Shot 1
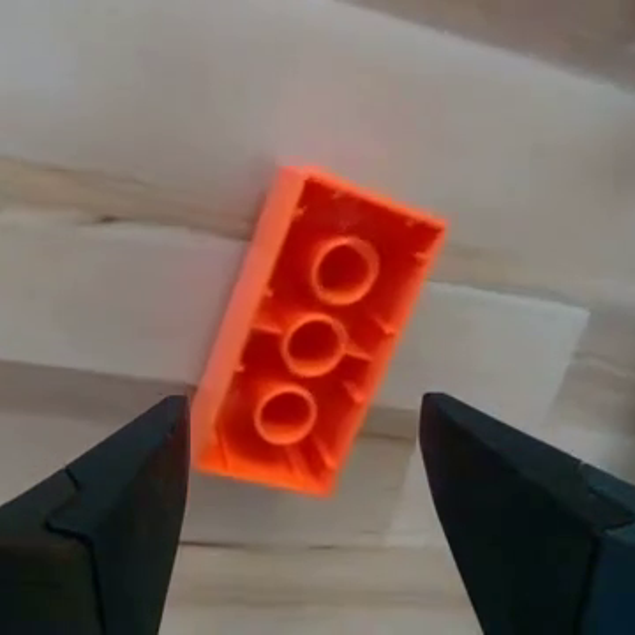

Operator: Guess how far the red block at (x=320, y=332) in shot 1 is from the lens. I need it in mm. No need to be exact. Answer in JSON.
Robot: {"value_mm": 123}
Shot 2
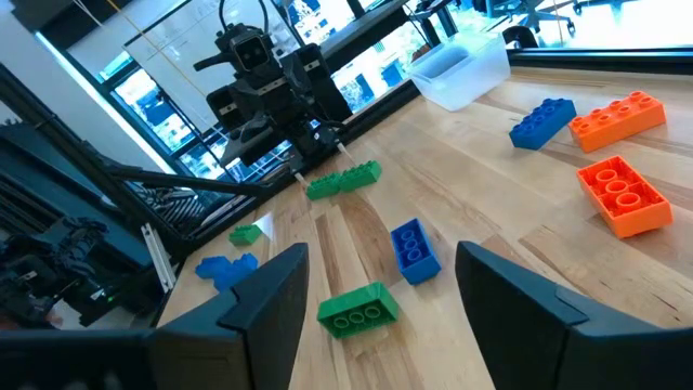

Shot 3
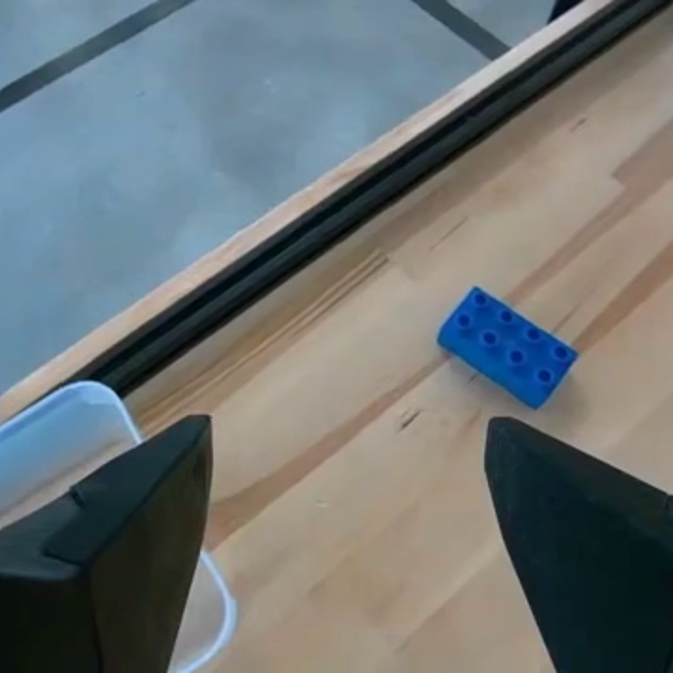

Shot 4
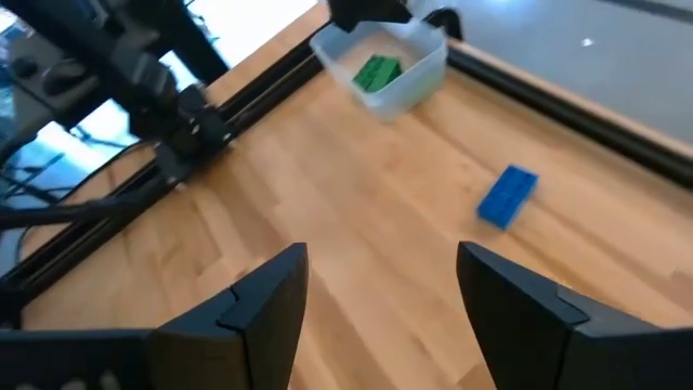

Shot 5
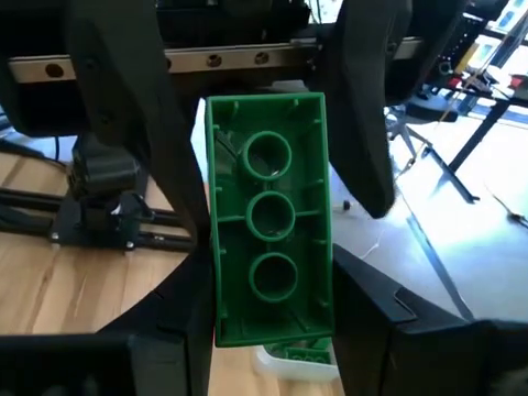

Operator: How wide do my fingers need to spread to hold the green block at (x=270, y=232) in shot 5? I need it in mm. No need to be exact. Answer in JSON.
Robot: {"value_mm": 32}
